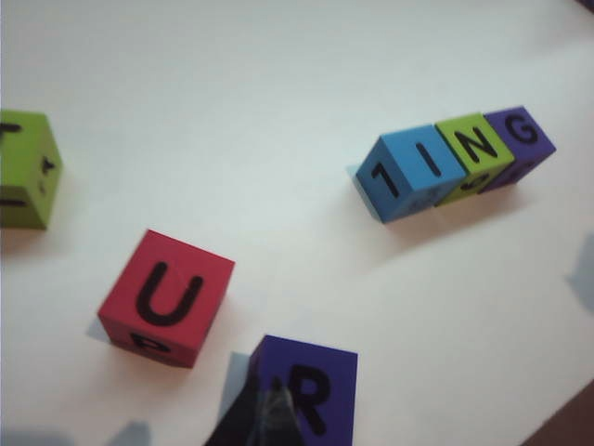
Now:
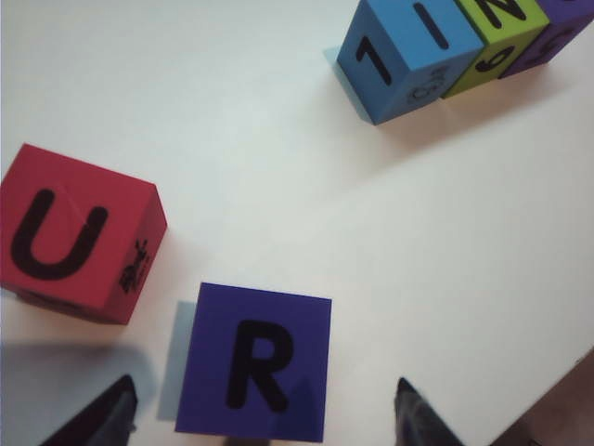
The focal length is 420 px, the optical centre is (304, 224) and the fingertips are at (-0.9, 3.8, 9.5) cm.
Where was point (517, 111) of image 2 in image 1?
[493, 219]
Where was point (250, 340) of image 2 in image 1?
[299, 380]
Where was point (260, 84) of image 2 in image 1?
[298, 189]
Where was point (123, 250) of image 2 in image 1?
[213, 307]
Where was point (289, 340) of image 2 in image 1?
[327, 382]
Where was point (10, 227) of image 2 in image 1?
[136, 287]
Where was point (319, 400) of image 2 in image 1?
[349, 430]
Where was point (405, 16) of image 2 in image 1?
[410, 152]
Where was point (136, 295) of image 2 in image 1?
[202, 345]
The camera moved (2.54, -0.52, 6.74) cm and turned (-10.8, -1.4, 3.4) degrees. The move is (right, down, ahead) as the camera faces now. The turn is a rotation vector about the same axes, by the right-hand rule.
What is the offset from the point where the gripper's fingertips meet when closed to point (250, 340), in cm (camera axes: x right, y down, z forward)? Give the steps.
Match in image 1: (299, 380)
Lens distortion: small
With the camera's turn undone = (299, 380) rotated by (10.8, 1.4, -3.4) degrees = (316, 295)
Shift in x = 316 - 250 = 66 px
Pixels from centre = 316 - 304 = 12 px
Depth = (focal length * move right - pixels from centre * move ahead) / shift = (420 * 2.54 - 12 * 6.74) / 66 = (1066.8 - 80.88) / 66 = 985.92 / 66 = 14.9 cm
Right of the camera = (x - centre x) * depth / focal length = (250 - 304) * 14.9 / 420 = -1.9 cm
Down from the camera = (y - centre y) * depth / focal length = (340 - 224) * 14.9 / 420 = 4.1 cm
Offset = (right, down, depth) - fingertips = (-1.9, 4.1, 14.9) - (-0.9, 3.8, 9.5) = (-1.0, 0.3, 5.4) cm
Between the fingers? no
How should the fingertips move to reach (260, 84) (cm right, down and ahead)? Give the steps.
Match in image 1: (298, 189)
Lens distortion: small
With the camera's turn undone = (298, 189) rotated by (10.8, 1.4, -3.4) degrees = (304, 107)
Shift in x = 304 - 260 = 44 px
Pixels from centre = 304 - 304 = 0 px
Depth = (focal length * move right - pixels from centre * move ahead) / shift = (420 * 2.54 - 0 * 6.74) / 44 = (1066.8 - 0) / 44 = 1066.8 / 44 = 24.2 cm
Right of the camera = (x - centre x) * depth / focal length = (260 - 304) * 24.2 / 420 = -2.5 cm
Down from the camera = (y - centre y) * depth / focal length = (84 - 224) * 24.2 / 420 = -8.1 cm
Offset = (right, down, depth) - fingertips = (-2.5, -8.1, 24.2) - (-0.9, 3.8, 9.5) = (-1.6, -11.9, 14.7) cm
Between the fingers? no
